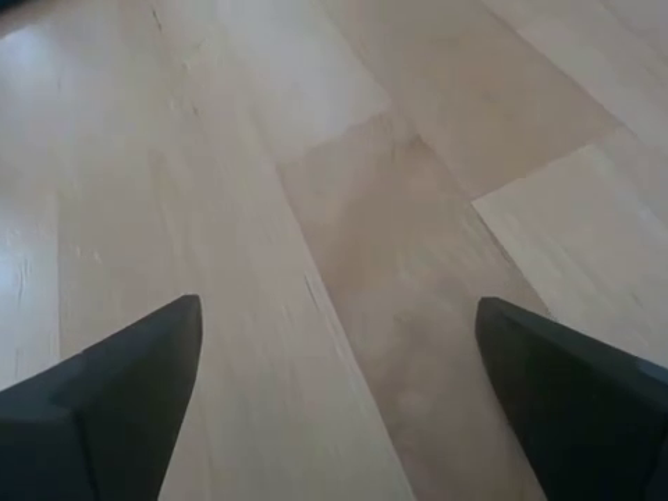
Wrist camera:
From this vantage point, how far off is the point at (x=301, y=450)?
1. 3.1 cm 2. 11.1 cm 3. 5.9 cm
2
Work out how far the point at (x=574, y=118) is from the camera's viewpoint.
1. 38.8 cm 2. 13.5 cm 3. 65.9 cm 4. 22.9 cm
2
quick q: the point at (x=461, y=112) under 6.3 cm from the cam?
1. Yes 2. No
2
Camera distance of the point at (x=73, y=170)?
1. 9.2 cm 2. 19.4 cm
2
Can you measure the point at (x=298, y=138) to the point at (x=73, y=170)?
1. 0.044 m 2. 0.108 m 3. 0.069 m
2
